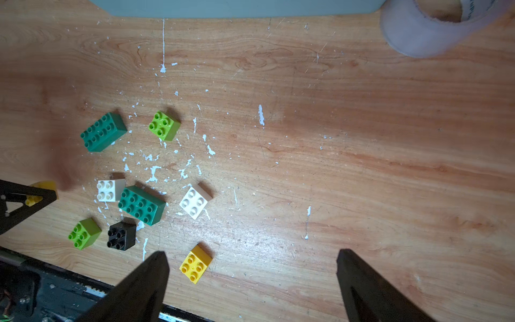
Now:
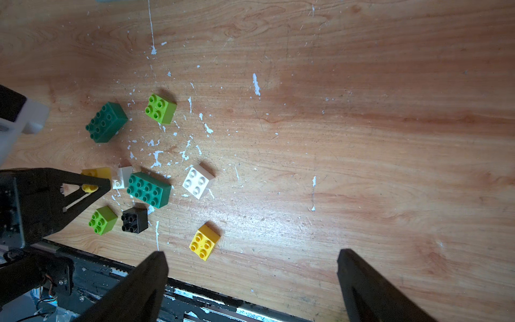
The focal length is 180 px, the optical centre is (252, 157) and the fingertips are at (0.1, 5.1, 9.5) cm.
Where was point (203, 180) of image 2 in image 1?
[202, 201]
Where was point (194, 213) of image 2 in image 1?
[187, 233]
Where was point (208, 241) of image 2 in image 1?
[200, 264]
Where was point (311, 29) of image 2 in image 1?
[315, 74]
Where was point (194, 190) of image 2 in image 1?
[191, 210]
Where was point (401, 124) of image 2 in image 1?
[388, 167]
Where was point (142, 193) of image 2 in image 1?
[134, 208]
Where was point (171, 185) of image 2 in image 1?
[166, 202]
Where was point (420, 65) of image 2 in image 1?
[405, 118]
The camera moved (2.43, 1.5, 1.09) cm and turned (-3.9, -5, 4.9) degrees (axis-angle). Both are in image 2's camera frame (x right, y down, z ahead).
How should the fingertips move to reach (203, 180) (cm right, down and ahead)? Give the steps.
Same point in image 1: (202, 201)
Lens distortion: small
With the camera's turn undone = (202, 201) rotated by (3.9, 5, -4.9) degrees = (222, 191)
Disparity in x = 222 - 203 = 19 px
Pixels from centre = 222 - 252 = -30 px
Depth = (focal length · move right - pixels from centre · move ahead) / disparity = (180 · 2.43 - (-30) · 1.09) / 19 = (437.4 - (-32.7)) / 19 = 470.1 / 19 = 24.7 cm
Right of the camera ≈ -6.6 cm
Down from the camera ≈ 3.0 cm
Offset = (right, down, depth) - fingertips = (-6.6, 3.0, 24.7) - (0.1, 5.1, 9.5) = (-6.7, -2.1, 15.2) cm
Between the fingers? no
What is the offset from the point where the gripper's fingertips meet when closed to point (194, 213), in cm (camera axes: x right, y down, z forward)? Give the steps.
Same point in image 1: (187, 233)
Lens distortion: small
With the camera's turn undone = (187, 233) rotated by (3.9, 5, -4.9) degrees = (211, 222)
Disparity in x = 211 - 194 = 17 px
Pixels from centre = 211 - 252 = -41 px
Depth = (focal length · move right - pixels from centre · move ahead) / disparity = (180 · 2.43 - (-41) · 1.09) / 17 = (437.4 - (-44.69)) / 17 = 482.09 / 17 = 28.4 cm
Right of the camera ≈ -9.0 cm
Down from the camera ≈ 8.3 cm
Offset = (right, down, depth) - fingertips = (-9.0, 8.3, 28.4) - (0.1, 5.1, 9.5) = (-9.1, 3.2, 18.9) cm
Between the fingers? no
